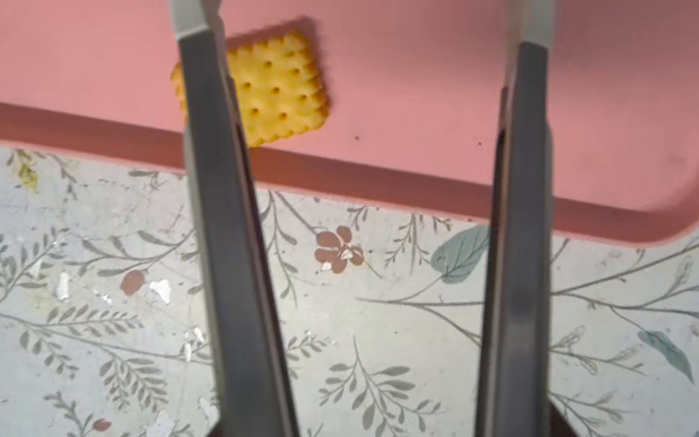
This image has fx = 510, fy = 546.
Is point x=678, y=258 at a shallower depth than point x=256, y=71? No.
How far back from point x=673, y=191 is point x=610, y=414 along the optical axis? Around 1.4 inches.
what depth is point x=659, y=32 at Around 6.6 inches.
how far point x=678, y=258 from point x=144, y=93 Around 8.5 inches.
